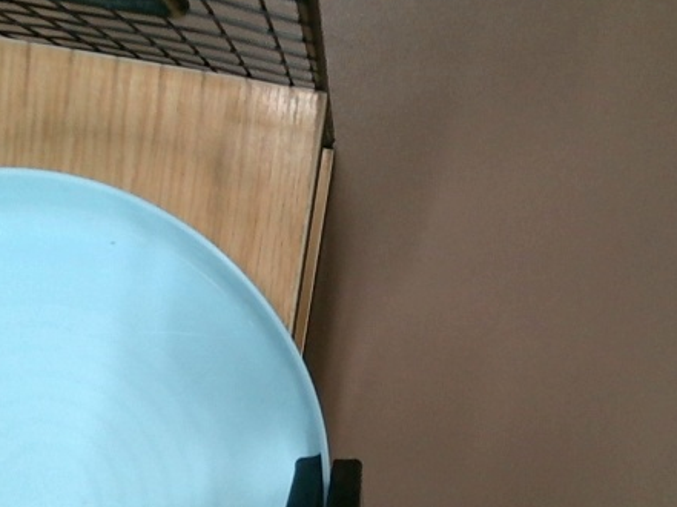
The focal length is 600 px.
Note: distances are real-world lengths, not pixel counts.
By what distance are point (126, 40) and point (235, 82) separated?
0.102 ft

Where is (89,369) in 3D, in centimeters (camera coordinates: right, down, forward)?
(-7.0, 3.3, 17.1)

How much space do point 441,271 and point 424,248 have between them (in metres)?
0.017

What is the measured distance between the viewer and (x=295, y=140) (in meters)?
0.176

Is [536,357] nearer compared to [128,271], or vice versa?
[128,271]

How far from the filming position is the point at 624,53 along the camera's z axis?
33.0 centimetres

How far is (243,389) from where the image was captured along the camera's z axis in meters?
0.168

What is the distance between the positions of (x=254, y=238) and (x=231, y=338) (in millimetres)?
30

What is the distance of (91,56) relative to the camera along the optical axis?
17.7 centimetres

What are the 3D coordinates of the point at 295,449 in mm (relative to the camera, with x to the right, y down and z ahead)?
(-12, 55, 165)

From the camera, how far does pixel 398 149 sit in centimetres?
33.6

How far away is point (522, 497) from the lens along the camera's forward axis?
351 mm

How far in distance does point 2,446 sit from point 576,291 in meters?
0.292

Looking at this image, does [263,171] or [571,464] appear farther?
[571,464]

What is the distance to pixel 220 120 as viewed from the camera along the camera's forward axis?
17.6cm

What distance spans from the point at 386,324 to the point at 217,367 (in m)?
0.186

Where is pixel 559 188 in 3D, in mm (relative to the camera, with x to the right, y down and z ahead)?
(127, -37, 337)

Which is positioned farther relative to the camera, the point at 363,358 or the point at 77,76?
the point at 363,358

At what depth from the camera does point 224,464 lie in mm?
169

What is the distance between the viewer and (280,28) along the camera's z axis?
0.152 m

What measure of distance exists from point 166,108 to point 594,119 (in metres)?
0.253
